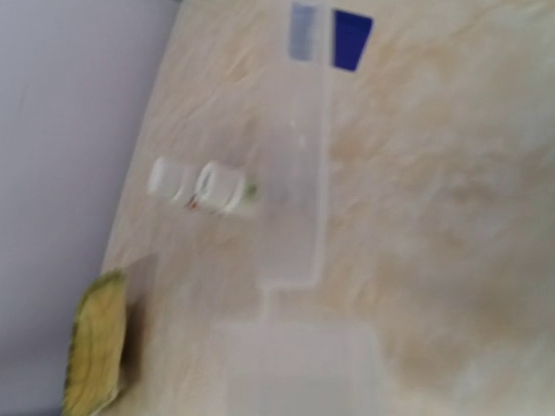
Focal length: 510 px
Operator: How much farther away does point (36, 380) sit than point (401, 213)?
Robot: 0.492 meters
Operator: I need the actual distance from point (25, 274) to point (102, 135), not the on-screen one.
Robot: 0.240 meters
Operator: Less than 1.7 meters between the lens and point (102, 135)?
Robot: Yep
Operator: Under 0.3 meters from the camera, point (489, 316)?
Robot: Yep
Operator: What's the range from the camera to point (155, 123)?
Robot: 0.671 meters
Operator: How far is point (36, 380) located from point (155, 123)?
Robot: 0.431 meters
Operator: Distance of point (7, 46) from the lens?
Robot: 0.687 meters
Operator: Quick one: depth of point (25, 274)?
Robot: 0.713 meters
